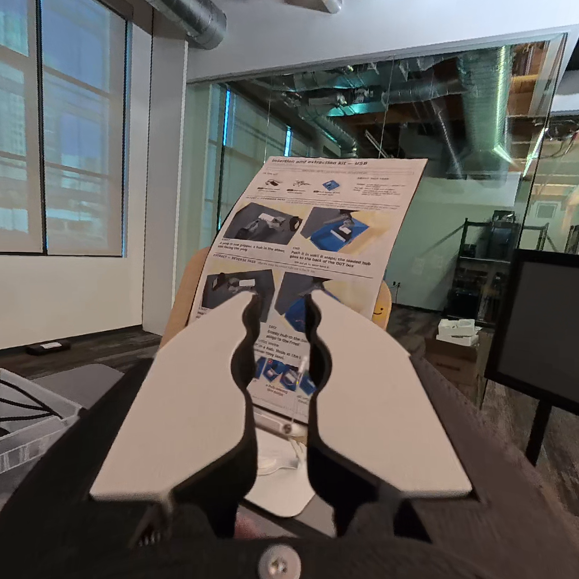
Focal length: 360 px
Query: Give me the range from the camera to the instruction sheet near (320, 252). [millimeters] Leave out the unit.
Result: 516
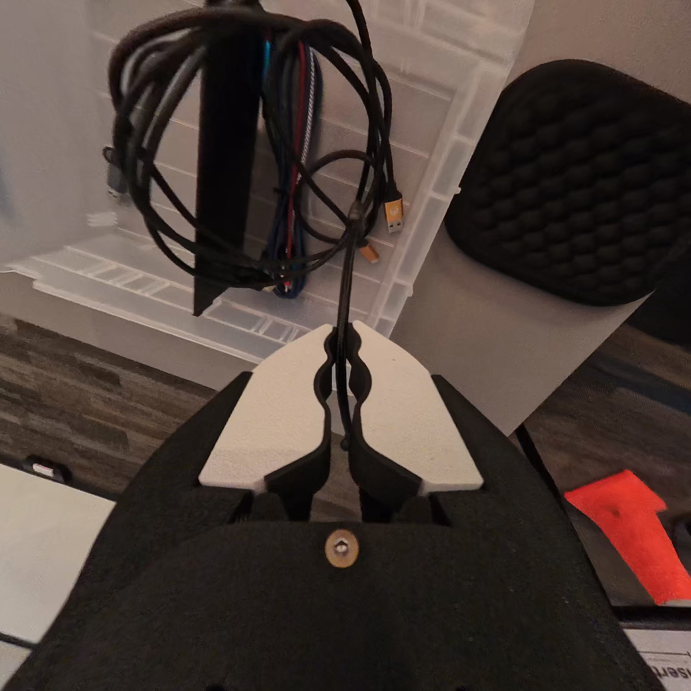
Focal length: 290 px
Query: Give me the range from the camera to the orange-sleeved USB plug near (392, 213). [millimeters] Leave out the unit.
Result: 231
